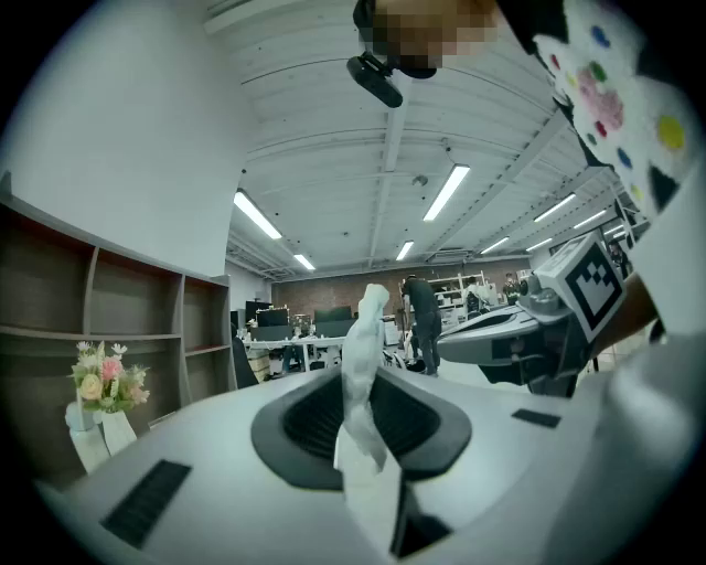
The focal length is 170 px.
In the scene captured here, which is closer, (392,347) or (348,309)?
(348,309)

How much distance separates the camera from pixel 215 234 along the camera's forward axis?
0.73 metres

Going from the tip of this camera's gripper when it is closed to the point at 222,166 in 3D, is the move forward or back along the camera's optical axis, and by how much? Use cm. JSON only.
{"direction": "forward", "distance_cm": 62.2}

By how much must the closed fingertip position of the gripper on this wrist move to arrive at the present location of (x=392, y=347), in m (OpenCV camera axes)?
(1.042, 1.717, 4.365)

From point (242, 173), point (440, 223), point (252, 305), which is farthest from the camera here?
point (252, 305)

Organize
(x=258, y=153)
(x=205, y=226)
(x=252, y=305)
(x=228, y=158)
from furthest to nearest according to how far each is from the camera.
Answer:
(x=252, y=305) > (x=258, y=153) > (x=228, y=158) > (x=205, y=226)

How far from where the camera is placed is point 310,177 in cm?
197.7

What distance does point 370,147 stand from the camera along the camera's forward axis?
5.280 feet

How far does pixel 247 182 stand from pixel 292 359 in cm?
327.5

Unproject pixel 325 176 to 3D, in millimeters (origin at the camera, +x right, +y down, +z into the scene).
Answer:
(-389, -1463, 2001)

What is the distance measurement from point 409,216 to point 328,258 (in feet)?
8.28

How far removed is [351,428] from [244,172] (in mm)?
2589

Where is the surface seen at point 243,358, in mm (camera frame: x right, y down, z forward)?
(-901, 597, 1137)

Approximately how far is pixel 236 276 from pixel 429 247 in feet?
18.33

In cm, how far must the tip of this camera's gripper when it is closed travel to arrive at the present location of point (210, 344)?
86.5

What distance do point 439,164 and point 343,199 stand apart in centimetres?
151.5

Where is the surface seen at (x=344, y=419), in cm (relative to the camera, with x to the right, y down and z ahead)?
(-0.7, 9.1, 9.4)

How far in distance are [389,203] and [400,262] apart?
8.119ft

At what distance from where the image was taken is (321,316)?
2662mm

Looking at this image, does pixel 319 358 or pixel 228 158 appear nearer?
pixel 228 158

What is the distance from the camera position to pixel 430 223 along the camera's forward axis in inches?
137.23

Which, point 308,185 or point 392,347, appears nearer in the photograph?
point 308,185

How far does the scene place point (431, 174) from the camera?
1.94 metres

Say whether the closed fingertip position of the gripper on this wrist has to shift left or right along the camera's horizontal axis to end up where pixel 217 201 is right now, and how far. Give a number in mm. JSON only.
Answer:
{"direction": "left", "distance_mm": 789}

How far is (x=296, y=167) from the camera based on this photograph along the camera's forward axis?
177.4 centimetres

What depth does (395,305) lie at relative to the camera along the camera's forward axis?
15.635 ft

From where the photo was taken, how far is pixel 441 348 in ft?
0.53
